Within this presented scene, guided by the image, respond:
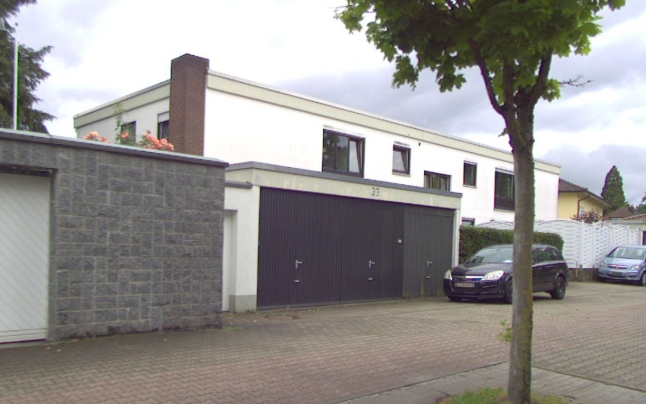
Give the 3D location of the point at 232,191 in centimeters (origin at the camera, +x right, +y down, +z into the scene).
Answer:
(-180, -20, 1125)

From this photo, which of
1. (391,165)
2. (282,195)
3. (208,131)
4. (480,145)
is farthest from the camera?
(480,145)

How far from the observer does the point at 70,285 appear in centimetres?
660

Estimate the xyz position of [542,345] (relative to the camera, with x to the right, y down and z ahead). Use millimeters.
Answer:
(3121, 1986, 8339)

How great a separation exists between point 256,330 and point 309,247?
4858mm

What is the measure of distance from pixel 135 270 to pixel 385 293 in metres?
8.63

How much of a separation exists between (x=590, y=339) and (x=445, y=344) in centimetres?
275

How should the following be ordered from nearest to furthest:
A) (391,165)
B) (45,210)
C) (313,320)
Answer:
(45,210) → (313,320) → (391,165)

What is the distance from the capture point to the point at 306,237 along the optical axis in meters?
12.8

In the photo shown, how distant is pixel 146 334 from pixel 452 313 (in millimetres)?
6463

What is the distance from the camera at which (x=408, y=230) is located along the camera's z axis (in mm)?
15636

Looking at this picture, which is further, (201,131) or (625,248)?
(625,248)

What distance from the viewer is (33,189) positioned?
6674 mm

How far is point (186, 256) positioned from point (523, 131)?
463cm

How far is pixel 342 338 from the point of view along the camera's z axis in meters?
7.91

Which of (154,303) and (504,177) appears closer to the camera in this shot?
(154,303)

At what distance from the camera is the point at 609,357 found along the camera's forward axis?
25.7 ft

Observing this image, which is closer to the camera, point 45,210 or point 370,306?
point 45,210

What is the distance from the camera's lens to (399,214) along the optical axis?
1529 cm

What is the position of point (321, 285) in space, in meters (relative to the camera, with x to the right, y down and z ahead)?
(-0.04, 1.84, 13.06)

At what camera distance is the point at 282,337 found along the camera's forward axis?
7.71 m

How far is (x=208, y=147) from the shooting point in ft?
59.6

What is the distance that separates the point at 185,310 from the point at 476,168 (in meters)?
24.8
